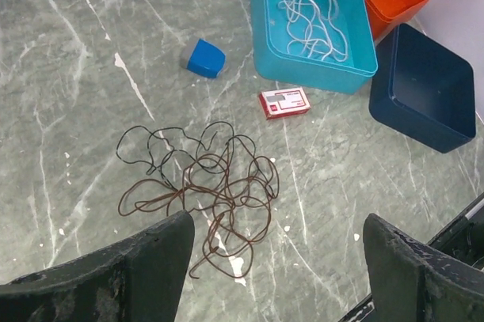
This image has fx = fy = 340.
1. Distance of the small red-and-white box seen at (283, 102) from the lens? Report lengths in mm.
488 mm
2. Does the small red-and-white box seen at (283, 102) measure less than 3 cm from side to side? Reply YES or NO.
NO
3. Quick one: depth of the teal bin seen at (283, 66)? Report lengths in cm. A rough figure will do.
48 cm
